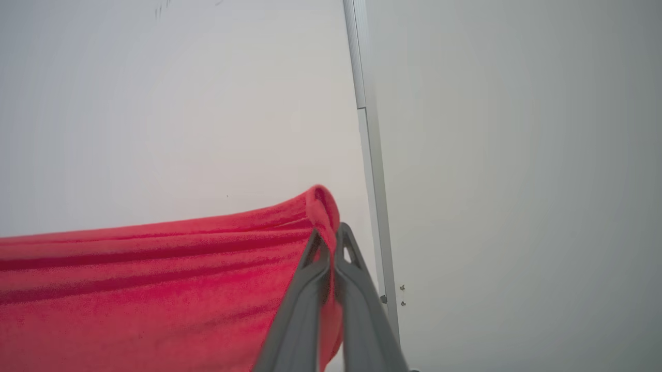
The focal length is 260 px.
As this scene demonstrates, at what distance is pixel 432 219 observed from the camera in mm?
481

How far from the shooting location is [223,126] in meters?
0.461

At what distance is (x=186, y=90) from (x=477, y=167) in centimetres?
53.3

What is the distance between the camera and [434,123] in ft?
1.476

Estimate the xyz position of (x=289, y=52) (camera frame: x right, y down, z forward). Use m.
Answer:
(-0.073, -0.239, 0.457)

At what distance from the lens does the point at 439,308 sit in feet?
1.702

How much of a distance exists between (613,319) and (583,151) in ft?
1.263

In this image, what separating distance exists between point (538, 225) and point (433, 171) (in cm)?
21.7

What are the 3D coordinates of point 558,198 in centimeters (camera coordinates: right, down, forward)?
(40.4, 2.2, 44.4)

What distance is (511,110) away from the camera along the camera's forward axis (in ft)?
1.410

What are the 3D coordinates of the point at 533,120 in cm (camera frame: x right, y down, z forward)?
(34.6, -11.1, 42.7)

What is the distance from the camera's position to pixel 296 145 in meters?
0.468

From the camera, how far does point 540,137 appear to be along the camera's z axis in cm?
43.1

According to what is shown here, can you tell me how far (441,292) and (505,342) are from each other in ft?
0.614

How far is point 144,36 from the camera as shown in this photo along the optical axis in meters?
0.443

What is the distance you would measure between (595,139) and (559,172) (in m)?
0.077

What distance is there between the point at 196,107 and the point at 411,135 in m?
0.388

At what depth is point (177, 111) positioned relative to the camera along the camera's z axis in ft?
1.500
